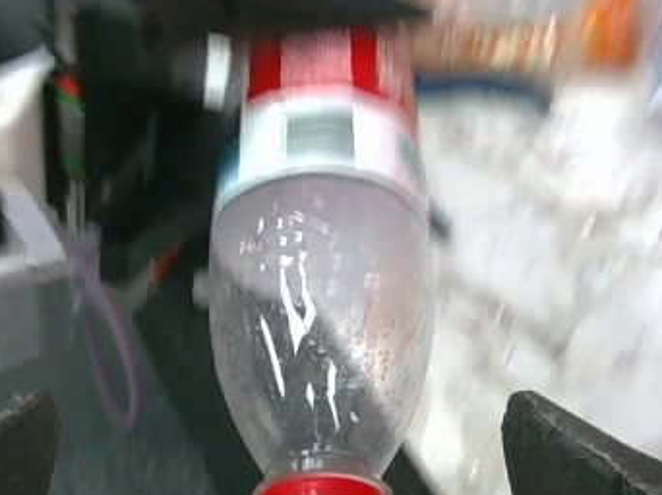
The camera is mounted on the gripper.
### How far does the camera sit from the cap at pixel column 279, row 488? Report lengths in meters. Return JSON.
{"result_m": 0.180}

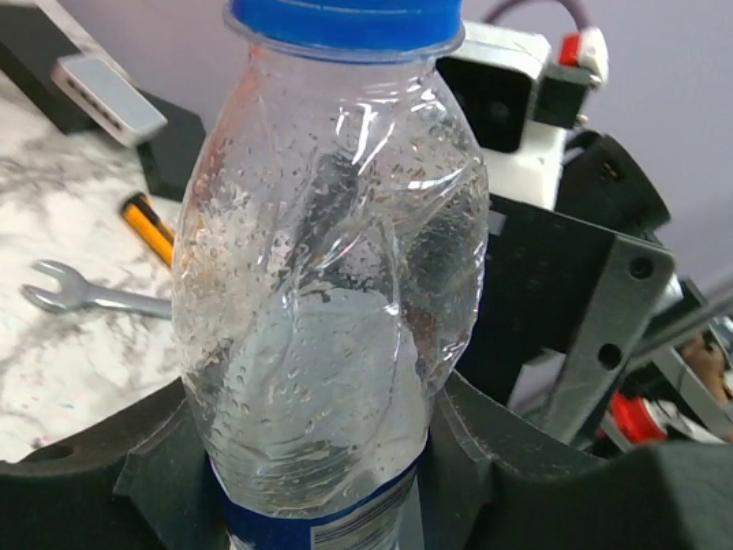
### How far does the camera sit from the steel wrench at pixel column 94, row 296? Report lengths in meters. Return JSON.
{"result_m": 0.455}

